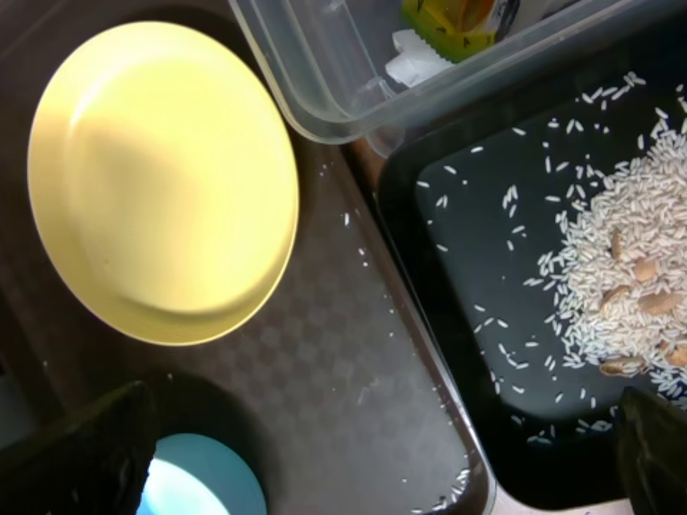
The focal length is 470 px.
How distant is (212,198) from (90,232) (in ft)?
0.32

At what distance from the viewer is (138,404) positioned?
0.09 meters

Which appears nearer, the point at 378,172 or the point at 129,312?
the point at 378,172

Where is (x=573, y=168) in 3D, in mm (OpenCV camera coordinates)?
(112, -43, 217)

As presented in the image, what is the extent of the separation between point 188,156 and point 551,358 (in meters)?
0.24

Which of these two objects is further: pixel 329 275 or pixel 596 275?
pixel 329 275

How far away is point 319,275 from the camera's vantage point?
27.1 cm

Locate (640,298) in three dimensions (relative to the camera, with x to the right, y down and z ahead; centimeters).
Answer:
(14.5, 2.0, 21.4)

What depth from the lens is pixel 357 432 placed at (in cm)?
28.2

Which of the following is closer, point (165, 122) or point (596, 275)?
point (596, 275)

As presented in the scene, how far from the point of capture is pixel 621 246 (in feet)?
0.70

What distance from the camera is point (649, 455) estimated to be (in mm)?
79

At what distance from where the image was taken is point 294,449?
0.30 metres

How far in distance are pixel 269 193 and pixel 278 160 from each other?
0.02m

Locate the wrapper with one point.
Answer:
(458, 22)

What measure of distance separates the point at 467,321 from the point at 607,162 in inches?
4.15

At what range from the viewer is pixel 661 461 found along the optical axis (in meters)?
0.08

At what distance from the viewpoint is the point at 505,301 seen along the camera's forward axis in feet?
0.78
